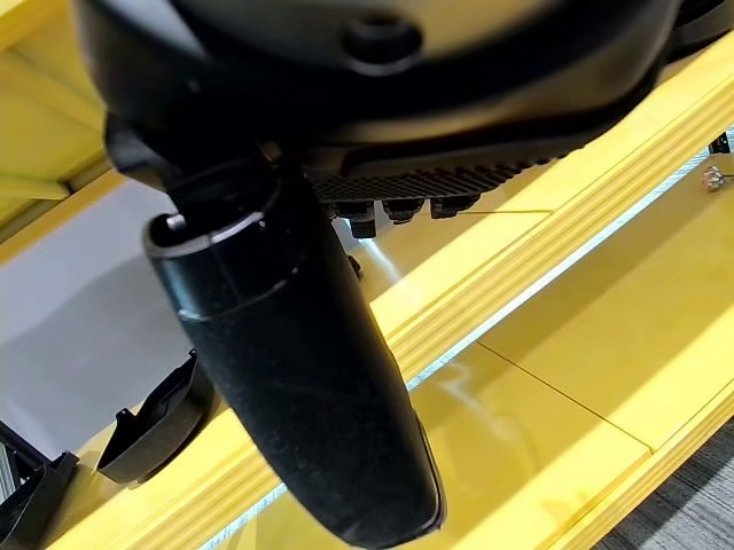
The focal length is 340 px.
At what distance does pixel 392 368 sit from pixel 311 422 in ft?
0.065

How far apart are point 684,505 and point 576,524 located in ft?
0.741

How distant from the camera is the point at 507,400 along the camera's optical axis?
2.046ft

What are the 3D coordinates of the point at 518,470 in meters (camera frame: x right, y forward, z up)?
(0.221, 0.521, -0.277)

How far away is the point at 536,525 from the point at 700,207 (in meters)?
0.701

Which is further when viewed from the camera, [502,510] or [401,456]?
[502,510]

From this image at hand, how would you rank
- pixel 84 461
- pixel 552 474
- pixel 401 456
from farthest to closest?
1. pixel 84 461
2. pixel 552 474
3. pixel 401 456

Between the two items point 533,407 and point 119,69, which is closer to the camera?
point 119,69

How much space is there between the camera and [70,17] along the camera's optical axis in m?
0.256

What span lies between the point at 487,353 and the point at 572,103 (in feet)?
2.413

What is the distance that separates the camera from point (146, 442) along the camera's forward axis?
37.8 centimetres

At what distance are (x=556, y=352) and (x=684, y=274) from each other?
0.830ft

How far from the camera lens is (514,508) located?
0.485 meters

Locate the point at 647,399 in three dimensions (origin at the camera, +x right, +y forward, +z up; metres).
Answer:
(0.391, 0.496, -0.163)

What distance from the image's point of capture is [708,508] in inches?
19.54

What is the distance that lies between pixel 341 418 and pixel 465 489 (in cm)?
58.0

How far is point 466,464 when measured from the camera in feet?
1.889

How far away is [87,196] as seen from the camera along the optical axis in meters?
0.587

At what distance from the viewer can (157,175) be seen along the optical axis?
59mm

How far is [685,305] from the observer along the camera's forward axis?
56.9 cm

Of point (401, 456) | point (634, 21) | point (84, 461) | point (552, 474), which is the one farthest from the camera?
point (84, 461)

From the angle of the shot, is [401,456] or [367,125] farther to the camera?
[401,456]

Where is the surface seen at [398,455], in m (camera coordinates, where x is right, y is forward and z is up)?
(0.006, 0.075, -0.037)
